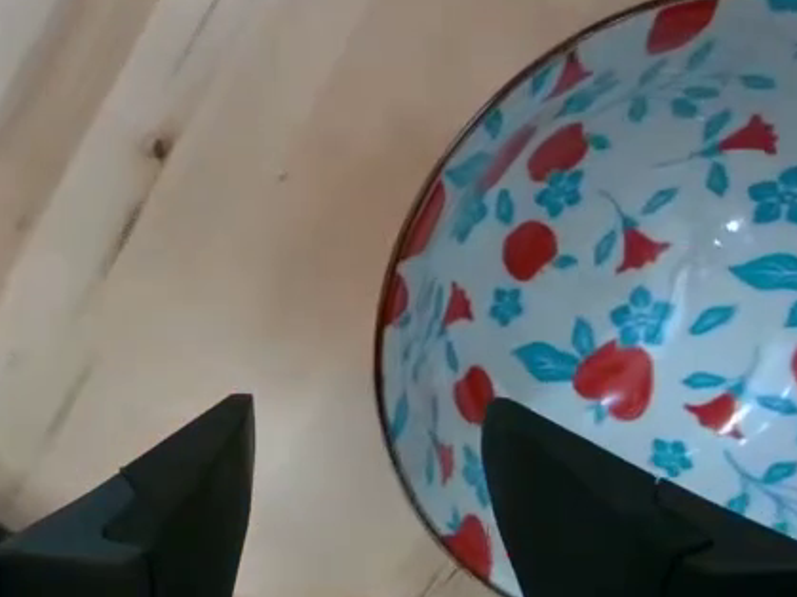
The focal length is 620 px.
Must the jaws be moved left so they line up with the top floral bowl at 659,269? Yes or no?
No.
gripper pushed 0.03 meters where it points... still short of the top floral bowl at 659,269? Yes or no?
Yes.
